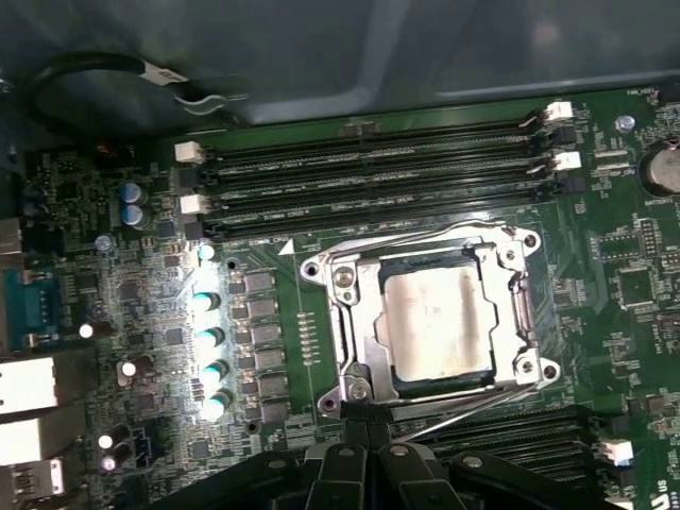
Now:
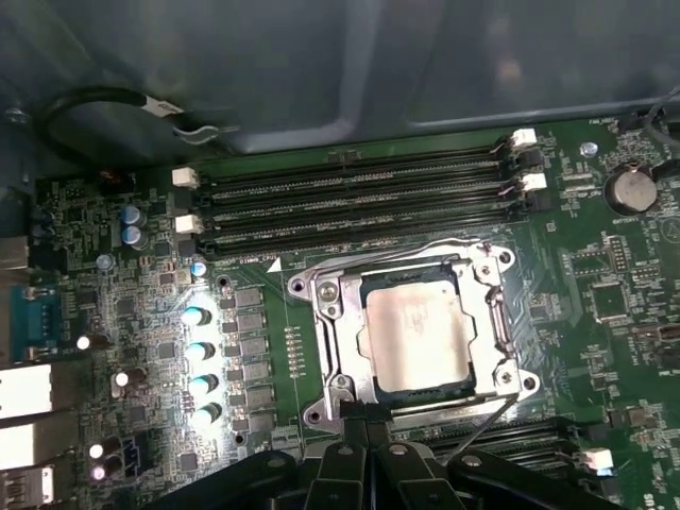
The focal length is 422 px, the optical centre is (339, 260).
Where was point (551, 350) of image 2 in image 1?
[574, 337]
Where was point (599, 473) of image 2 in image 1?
[617, 463]
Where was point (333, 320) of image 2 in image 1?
[349, 306]
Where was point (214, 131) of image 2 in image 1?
[220, 100]
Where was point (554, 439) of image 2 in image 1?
[571, 427]
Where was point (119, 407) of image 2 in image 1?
[126, 395]
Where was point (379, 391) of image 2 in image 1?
[397, 380]
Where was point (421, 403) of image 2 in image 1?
[439, 392]
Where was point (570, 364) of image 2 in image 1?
[591, 352]
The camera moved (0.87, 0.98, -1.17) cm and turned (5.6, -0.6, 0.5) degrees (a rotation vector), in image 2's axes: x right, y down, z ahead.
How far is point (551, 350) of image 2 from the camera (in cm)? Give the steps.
Same point in image 1: (574, 337)
Lens distortion: small
Without the rotation = (574, 337) rotated by (-5.6, 0.6, -0.5) degrees = (586, 379)
Disparity in x = 586 − 551 = 35 px
Pixels from centre = 586 − 339 = 247 px
Depth = (focal length × move right − pixels from centre × move ahead) ÷ disparity = (422 × 0.87 − 247 × (-1.17)) ÷ 35 = (367.14 − (-288.99)) ÷ 35 = 656.13 ÷ 35 = 18.7 cm
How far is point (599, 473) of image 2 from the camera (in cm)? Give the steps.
Same point in image 1: (617, 463)
Lens distortion: small
Without the rotation = (617, 463) rotated by (-5.6, 0.6, -0.5) degrees = (641, 516)
Disparity in y = 516 − 473 = 43 px
Pixels from centre = 516 − 260 = 256 px
Depth = (focal length × move down − pixels from centre × move ahead) ÷ disparity = (422 × 0.98 − 256 × (-1.17)) ÷ 43 = (413.56 − (-299.52)) ÷ 43 = 713.08 ÷ 43 = 16.6 cm
